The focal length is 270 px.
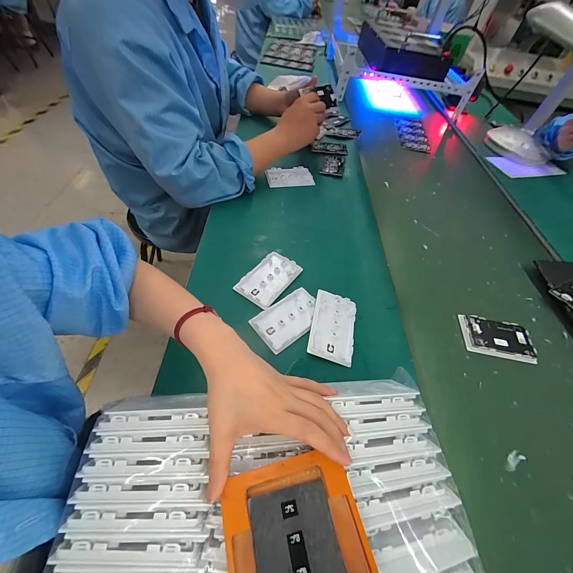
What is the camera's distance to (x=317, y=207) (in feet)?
1.87

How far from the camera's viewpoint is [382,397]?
0.29m

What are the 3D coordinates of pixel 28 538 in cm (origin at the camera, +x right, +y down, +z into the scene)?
(-17.8, 17.4, 18.8)

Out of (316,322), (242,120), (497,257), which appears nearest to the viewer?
(316,322)

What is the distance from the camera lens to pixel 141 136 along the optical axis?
43.1cm

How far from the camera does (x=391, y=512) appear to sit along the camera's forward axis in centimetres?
23.8

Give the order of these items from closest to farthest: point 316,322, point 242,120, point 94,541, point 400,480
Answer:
1. point 94,541
2. point 400,480
3. point 316,322
4. point 242,120

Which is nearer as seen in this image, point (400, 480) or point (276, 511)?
point (276, 511)

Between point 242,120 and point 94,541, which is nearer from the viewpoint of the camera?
point 94,541

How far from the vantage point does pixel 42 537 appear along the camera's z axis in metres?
0.20

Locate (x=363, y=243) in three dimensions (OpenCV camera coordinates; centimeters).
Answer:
(14.0, -7.8, 49.7)

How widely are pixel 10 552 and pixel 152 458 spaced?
0.300 feet

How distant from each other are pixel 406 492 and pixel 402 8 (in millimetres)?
1926

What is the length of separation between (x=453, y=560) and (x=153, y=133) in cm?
62.1

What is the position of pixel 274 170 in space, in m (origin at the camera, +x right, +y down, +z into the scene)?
(-0.027, -0.257, 0.601)

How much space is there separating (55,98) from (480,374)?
2.02 m

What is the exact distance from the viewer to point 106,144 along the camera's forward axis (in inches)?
20.53

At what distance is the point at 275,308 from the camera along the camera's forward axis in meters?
0.41

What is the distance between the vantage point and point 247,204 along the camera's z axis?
1.808 feet

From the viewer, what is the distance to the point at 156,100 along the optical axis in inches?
16.21

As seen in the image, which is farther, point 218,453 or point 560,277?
point 560,277

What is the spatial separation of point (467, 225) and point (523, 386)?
323 millimetres

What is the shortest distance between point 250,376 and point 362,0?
6.129 feet
